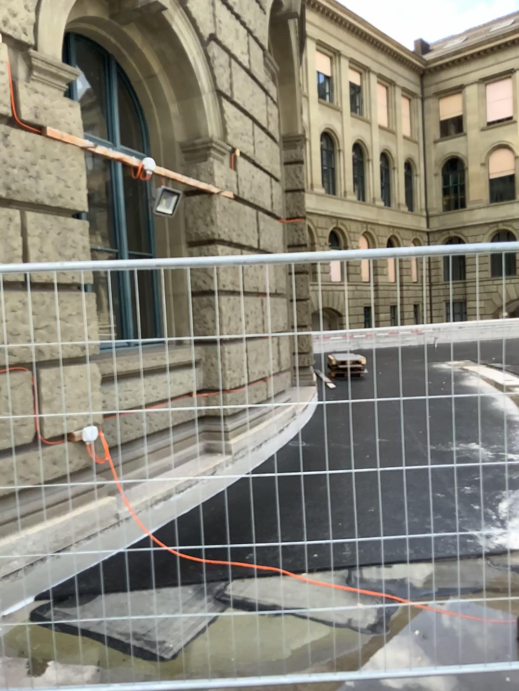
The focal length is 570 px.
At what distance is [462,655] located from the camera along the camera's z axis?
281 cm

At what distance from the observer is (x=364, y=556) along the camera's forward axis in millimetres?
3775

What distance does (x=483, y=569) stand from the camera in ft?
11.4

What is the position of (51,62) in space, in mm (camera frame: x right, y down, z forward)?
(-1394, -1877, 3793)

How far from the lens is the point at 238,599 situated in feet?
11.1

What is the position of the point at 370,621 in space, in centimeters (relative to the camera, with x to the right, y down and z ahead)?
(60, 151, 309)

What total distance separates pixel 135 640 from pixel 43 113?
3.25 metres

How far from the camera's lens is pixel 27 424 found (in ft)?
11.5

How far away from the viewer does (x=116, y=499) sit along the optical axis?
407cm

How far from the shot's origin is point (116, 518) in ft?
13.3

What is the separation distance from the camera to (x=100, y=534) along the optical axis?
12.9 ft

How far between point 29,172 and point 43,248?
477 mm

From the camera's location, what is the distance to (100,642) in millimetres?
3018

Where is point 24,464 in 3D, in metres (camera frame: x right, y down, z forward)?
(-1.47, 0.75, 3.54)

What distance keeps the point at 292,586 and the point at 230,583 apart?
405 mm
